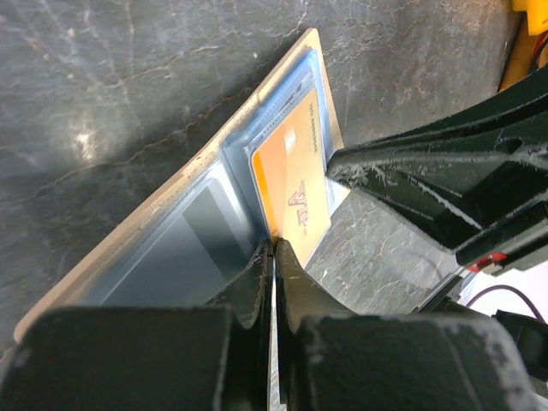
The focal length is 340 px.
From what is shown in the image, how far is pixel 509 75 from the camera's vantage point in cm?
41.8

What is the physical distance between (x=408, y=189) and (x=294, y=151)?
67mm

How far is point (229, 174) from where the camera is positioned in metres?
0.129

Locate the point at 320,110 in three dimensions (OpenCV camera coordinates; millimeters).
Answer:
(20, -46, 161)

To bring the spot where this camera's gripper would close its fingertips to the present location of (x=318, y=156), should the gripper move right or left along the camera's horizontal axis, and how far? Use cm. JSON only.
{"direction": "right", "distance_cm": 2.1}

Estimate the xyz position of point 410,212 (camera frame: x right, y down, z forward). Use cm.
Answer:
(7.1, 0.3, 18.2)

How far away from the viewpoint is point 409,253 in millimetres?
351

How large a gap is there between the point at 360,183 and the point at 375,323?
0.149 metres

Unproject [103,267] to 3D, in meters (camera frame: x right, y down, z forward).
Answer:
(-0.054, 0.019, 0.102)

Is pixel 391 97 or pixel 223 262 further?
pixel 391 97

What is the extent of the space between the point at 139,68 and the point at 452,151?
0.428 feet

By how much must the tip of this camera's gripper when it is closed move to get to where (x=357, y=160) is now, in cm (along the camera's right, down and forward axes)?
(4.1, -4.3, 1.9)

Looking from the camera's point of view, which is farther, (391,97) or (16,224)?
(391,97)

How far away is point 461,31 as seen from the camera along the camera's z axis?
0.949 ft

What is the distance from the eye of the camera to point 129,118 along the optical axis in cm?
11.0

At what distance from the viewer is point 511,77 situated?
16.35 inches

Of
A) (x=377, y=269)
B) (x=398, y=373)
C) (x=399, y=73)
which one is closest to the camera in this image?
(x=398, y=373)

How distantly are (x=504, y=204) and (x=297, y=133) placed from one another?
3.97 inches

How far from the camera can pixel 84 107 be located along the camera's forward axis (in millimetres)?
99

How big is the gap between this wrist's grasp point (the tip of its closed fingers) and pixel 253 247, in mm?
10

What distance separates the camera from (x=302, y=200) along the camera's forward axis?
0.162m

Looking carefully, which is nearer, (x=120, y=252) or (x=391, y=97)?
(x=120, y=252)

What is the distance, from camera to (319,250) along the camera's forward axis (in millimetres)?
218

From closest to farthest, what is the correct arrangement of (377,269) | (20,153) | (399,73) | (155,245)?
(20,153) < (155,245) < (399,73) < (377,269)

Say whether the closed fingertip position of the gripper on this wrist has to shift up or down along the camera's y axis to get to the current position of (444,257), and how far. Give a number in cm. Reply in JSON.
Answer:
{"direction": "down", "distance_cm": 5.1}

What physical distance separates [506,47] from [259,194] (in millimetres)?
436

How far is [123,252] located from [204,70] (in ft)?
0.233
